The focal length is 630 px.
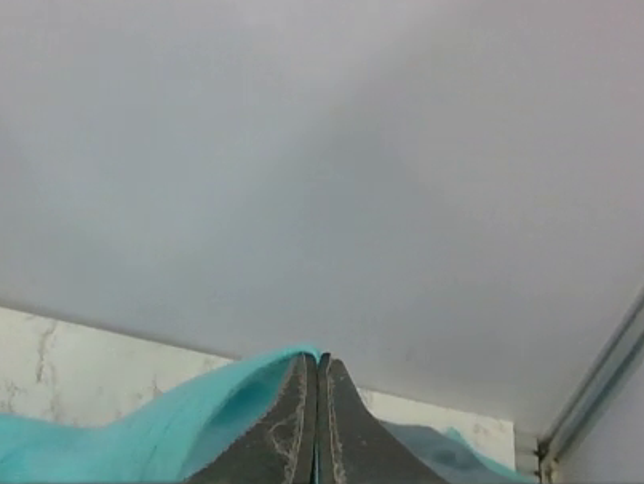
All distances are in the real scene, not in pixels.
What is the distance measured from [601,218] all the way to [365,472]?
58.3 cm

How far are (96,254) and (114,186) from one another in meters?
0.111

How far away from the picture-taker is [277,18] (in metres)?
0.544

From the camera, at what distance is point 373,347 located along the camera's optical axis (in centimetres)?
76.0

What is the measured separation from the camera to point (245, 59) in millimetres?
571

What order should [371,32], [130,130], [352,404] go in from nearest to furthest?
[352,404] < [371,32] < [130,130]

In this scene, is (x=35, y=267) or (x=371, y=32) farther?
(x=35, y=267)

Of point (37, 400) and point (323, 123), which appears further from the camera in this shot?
point (37, 400)

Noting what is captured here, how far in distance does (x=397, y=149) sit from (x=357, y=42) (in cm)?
10.6

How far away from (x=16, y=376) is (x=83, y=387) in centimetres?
8.4

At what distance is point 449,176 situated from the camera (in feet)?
1.976

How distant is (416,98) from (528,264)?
0.705ft

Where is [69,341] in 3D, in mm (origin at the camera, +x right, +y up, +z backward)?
(-330, -130, -809)

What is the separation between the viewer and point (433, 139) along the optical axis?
583 millimetres

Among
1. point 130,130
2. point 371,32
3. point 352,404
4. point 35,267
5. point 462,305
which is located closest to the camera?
point 352,404

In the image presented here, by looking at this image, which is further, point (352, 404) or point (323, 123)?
point (323, 123)

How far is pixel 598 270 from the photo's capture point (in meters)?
0.632

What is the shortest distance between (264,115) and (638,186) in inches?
13.83

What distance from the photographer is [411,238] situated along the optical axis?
25.70 inches

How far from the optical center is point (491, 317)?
0.695 metres

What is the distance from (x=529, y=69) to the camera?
1.732ft

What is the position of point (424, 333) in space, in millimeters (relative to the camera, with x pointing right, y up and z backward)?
(120, -107, -729)

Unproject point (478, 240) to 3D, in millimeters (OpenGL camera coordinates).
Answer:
(160, 1, -638)
